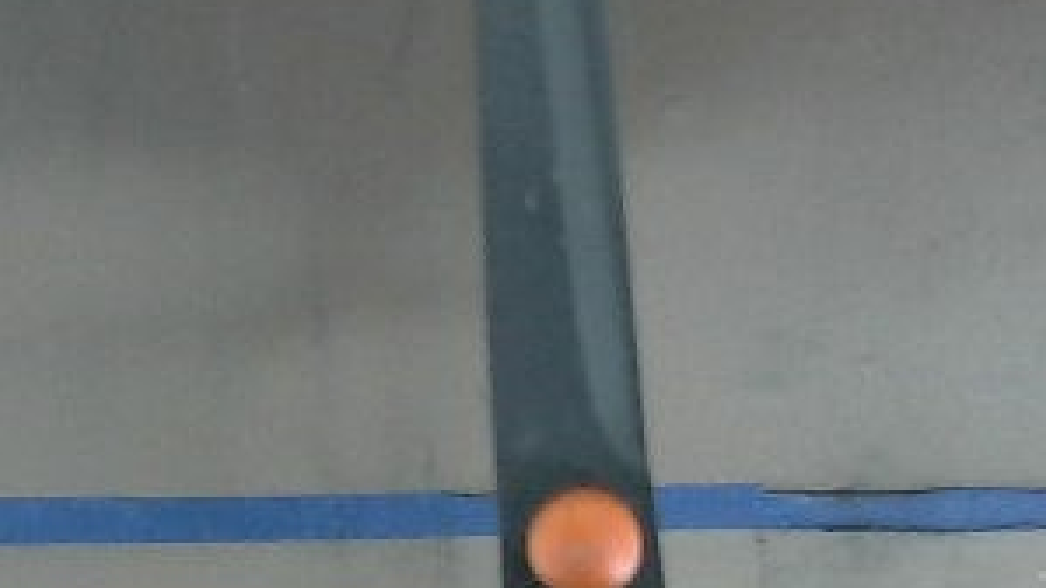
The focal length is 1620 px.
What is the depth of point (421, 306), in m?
0.314
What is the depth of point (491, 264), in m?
0.154
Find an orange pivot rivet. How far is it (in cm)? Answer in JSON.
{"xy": [585, 537], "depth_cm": 14.8}
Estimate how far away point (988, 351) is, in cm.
31.1
